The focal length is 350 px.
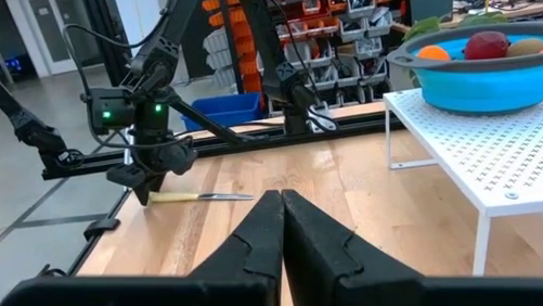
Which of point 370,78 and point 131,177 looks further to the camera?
point 370,78

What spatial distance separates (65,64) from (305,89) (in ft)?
16.536

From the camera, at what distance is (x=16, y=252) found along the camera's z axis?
1.977 meters

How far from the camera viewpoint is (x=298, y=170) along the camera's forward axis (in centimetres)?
67.9

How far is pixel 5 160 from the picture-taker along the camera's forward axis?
11.280ft

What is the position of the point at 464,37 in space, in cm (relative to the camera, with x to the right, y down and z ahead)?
(28.9, -17.4, 54.1)

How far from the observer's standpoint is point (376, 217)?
0.524m

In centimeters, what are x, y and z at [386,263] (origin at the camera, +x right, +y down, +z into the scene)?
(2.0, 2.0, 6.4)

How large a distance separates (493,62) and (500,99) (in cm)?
5.6

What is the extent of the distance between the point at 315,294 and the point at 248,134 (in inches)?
29.92

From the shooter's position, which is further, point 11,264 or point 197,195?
point 11,264

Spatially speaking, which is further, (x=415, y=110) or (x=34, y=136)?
(x=34, y=136)

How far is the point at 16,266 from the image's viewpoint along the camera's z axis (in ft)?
6.079

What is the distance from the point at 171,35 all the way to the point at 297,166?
0.337 meters

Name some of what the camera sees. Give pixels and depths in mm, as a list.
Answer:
- fruit [487, 47]: 456 mm
- pale yellow-handled knife [199, 196]: 646 mm

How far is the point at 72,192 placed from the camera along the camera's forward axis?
2.573 metres

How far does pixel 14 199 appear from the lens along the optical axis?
8.554 feet

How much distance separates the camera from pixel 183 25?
0.566 metres
